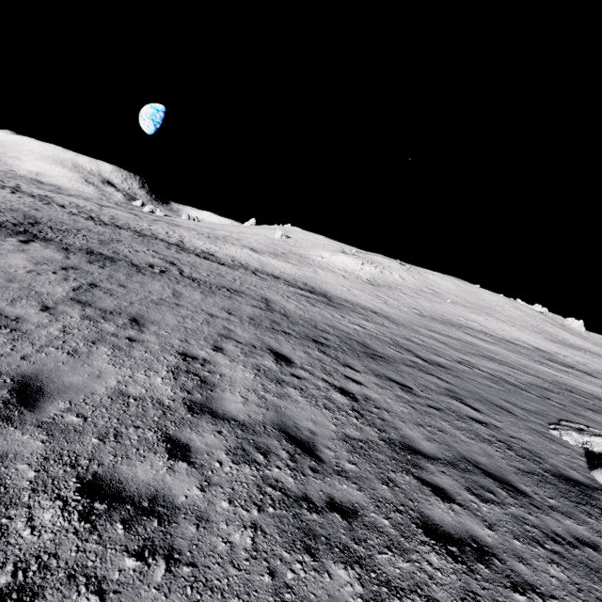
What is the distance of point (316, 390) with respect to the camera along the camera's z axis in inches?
292

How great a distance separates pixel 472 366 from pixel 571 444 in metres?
7.77

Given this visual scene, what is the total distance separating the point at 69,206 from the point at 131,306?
40030 mm

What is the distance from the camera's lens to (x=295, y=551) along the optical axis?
10.3 ft

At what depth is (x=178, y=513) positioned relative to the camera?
10.5 ft

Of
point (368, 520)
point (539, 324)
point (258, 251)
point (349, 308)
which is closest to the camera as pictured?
point (368, 520)

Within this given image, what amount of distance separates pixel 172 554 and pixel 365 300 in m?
32.5

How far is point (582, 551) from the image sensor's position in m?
4.45

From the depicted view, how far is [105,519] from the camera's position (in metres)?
2.90

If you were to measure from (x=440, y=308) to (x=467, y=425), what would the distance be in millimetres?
37591

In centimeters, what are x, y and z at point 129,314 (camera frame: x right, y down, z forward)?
(-495, 39, 868)

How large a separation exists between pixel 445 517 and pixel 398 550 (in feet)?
4.05

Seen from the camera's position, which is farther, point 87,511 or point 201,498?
point 201,498

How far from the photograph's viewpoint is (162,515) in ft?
10.2

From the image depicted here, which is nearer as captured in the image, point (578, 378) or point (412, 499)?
point (412, 499)

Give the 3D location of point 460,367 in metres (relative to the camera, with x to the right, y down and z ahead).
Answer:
(8.22, 3.42, 15.52)

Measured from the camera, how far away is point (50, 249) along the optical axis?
13.4 m

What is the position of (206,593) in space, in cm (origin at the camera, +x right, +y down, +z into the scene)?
(-80, 246, 254)

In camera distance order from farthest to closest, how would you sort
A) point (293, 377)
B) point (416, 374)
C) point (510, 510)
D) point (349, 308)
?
point (349, 308), point (416, 374), point (293, 377), point (510, 510)

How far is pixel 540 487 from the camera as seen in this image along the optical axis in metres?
6.04

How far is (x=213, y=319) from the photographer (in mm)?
10695

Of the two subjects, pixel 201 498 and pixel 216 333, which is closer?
pixel 201 498

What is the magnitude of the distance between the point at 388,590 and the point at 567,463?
7632 millimetres
